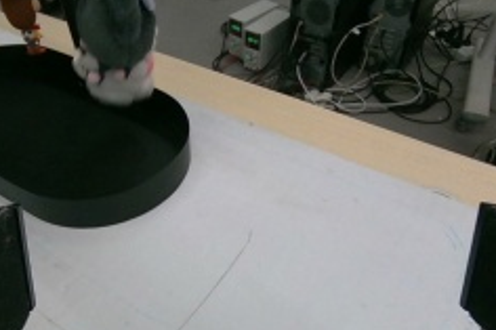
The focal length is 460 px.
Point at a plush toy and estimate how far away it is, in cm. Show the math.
Position in the image: (114, 3)
Endpoints: (78, 26), (153, 29)
Size in the image = sqrt((153 - 78)^2 + (29 - 26)^2) = 75 px
Physical size ≈ 5.6 cm
Depth = focal length * physical size / size in the image = 460 * 5.6 / 75 = 34.3 cm
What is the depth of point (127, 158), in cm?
38.8
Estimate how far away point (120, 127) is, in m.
0.420
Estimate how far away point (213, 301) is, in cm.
28.9
